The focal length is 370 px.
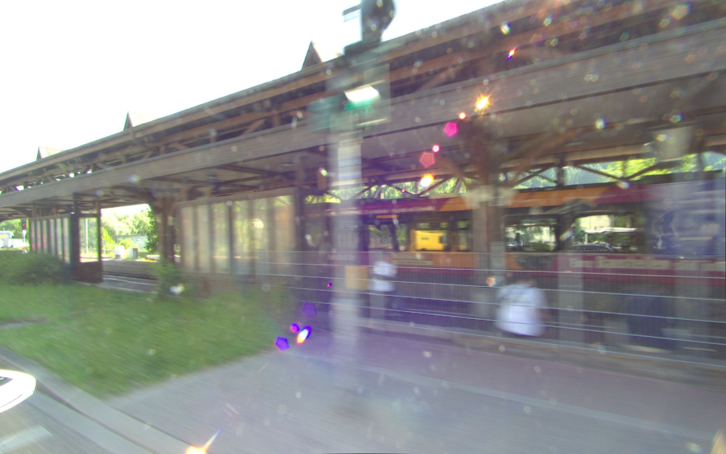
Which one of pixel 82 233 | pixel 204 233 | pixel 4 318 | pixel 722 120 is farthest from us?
pixel 82 233

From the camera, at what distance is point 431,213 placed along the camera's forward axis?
1494 cm

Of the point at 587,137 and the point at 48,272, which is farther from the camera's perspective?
the point at 48,272

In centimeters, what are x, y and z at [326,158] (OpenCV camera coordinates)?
(-71, -142, 724)

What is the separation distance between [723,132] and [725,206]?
3357 millimetres

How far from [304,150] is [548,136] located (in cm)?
376

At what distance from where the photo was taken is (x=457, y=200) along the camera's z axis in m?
14.5

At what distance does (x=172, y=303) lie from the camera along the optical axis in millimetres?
7101

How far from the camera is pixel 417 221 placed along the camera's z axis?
1536cm

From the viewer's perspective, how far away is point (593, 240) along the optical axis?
12018mm

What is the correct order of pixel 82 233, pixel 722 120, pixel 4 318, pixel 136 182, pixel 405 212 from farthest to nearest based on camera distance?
pixel 405 212 > pixel 82 233 > pixel 136 182 > pixel 4 318 > pixel 722 120

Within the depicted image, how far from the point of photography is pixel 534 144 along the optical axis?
6477 mm

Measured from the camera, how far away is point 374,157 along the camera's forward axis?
7.31 meters

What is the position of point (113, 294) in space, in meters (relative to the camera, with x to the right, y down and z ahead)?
(-5.68, 1.33, 8.44)

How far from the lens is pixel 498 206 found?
6172mm

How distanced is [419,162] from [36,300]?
8.24 metres

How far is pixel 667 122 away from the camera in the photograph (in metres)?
5.18

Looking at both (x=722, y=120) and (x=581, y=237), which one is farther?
(x=581, y=237)

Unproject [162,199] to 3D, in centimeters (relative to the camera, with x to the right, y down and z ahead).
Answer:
(-625, -101, 1153)

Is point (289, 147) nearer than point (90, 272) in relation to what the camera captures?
Yes

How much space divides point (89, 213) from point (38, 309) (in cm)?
729

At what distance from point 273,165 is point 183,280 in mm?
2844

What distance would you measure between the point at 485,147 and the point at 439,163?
3.49ft
